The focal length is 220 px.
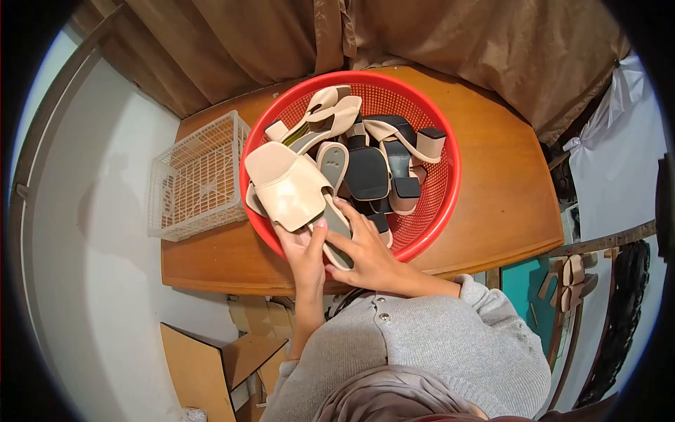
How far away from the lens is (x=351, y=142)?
50.9 cm

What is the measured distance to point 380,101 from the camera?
0.510 m

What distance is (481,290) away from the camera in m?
0.296

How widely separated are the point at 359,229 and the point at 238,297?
4.002 feet

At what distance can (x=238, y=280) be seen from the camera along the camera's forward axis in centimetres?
57.5

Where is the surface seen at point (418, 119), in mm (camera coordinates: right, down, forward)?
(183, -214, 468)

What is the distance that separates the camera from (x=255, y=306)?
3.747 ft

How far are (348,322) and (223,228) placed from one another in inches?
22.25

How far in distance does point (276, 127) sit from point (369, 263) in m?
0.352

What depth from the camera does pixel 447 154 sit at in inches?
15.70

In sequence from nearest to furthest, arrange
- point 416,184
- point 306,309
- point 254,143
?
point 306,309 < point 416,184 < point 254,143

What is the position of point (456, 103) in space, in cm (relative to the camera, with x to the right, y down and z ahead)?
(40.5, -37.5, 63.1)

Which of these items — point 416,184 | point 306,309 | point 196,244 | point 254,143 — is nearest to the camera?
point 306,309

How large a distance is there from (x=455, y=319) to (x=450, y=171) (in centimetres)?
28.5

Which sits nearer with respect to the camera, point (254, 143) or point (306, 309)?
point (306, 309)

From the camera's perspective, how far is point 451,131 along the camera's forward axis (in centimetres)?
38.3

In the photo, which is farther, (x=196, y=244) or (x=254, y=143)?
(x=196, y=244)

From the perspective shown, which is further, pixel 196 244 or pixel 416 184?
pixel 196 244

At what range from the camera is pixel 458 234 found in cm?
53.3

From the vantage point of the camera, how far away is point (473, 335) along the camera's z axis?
0.569 ft

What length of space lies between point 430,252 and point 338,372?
437 millimetres

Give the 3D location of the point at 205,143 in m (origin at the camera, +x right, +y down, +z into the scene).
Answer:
(-0.488, -0.232, 0.632)

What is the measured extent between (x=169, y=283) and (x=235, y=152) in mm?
584
